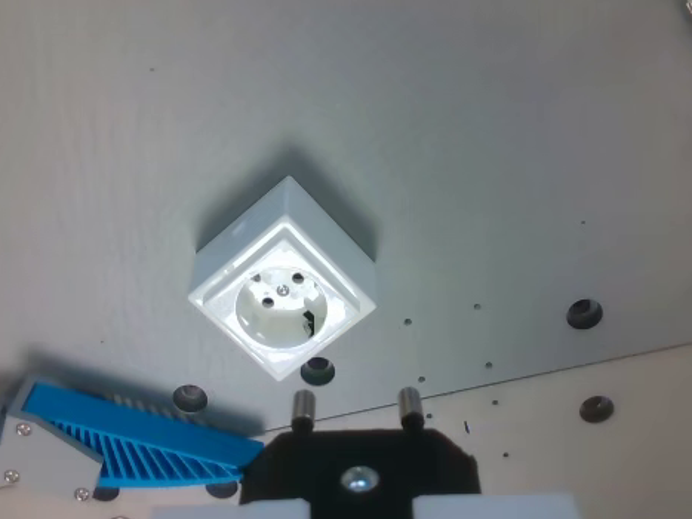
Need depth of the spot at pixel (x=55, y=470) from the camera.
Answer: 44.7 centimetres.
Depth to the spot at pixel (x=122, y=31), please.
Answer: 38.7 centimetres.
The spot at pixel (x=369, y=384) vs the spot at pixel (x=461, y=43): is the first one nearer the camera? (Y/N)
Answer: N.
